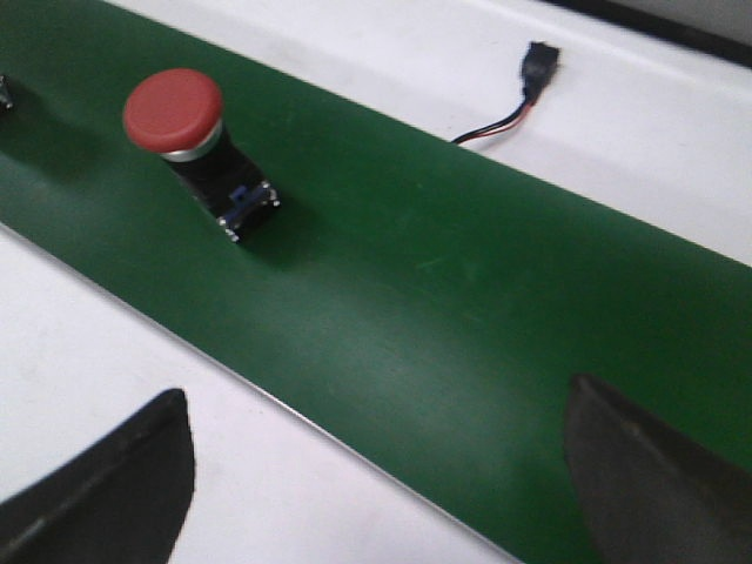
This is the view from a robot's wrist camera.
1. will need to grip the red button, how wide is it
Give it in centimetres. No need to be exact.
The width across the red button works out to 3 cm.
